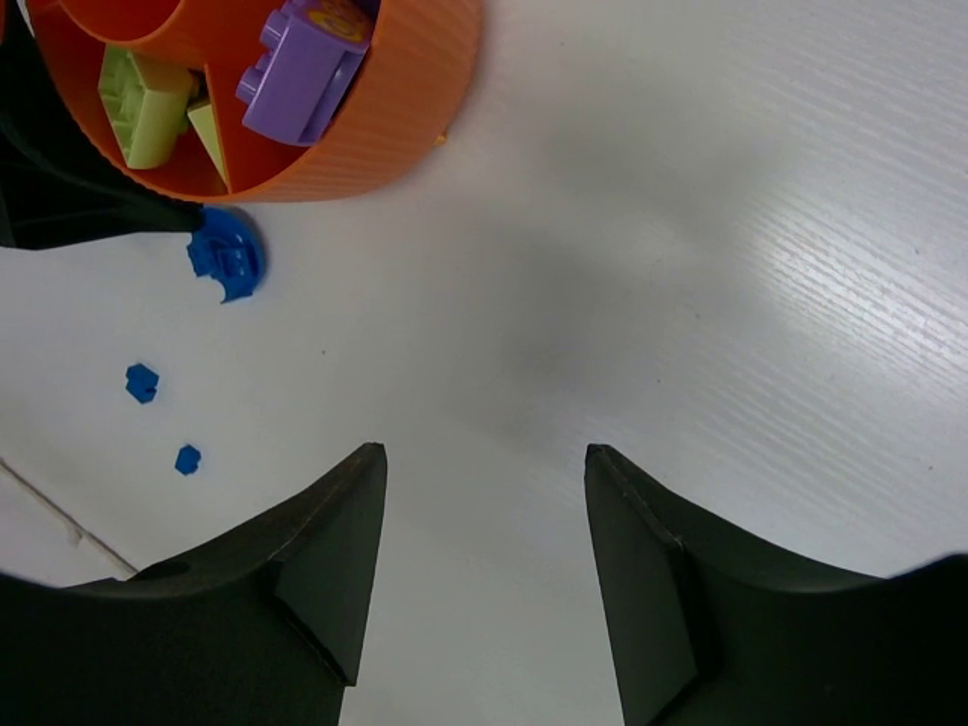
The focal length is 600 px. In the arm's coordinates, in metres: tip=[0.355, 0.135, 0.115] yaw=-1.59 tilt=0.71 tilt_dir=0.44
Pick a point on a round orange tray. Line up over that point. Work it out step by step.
Round orange tray: at (409, 91)
Going straight down, the gripper lands at: (588, 355)
Offset right in the picture ≈ -0.049 m
Offset up in the picture ≈ 0.100 m
Picture right, in the arm's axes = (cos(yaw), sin(yaw)) = (cos(-1.59), sin(-1.59)) = (-0.019, -1.000)
Picture up, in the arm's axes = (-sin(yaw), cos(yaw)) = (1.000, -0.019)
Move = offset right × picture right + offset up × picture up = -0.049 × (-0.019, -1.000) + 0.100 × (1.000, -0.019) = (0.101, 0.047) m
Target = tip + move = (0.355, 0.135) + (0.101, 0.047) = (0.456, 0.182) m
Distance to move = √(0.101² + 0.047²) = 0.111 m
Lined up to begin with (within 0.02 m)? 0.111 ≥ 0.02, so no
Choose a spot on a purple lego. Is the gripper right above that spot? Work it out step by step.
Purple lego: at (318, 38)
Going straight down, the gripper lands at: (588, 355)
Offset right in the picture ≈ -0.048 m
Offset up in the picture ≈ 0.102 m
Picture right, in the arm's axes = (cos(yaw), sin(yaw)) = (cos(-1.59), sin(-1.59)) = (-0.019, -1.000)
Picture up, in the arm's axes = (-sin(yaw), cos(yaw)) = (1.000, -0.019)
Move = offset right × picture right + offset up × picture up = -0.048 × (-0.019, -1.000) + 0.102 × (1.000, -0.019) = (0.103, 0.046) m
Target = tip + move = (0.355, 0.135) + (0.103, 0.046) = (0.458, 0.181) m
Distance to move = √(0.103² + 0.046²) = 0.113 m
Lined up (within 0.02 m)? 0.113 ≥ 0.02, so no
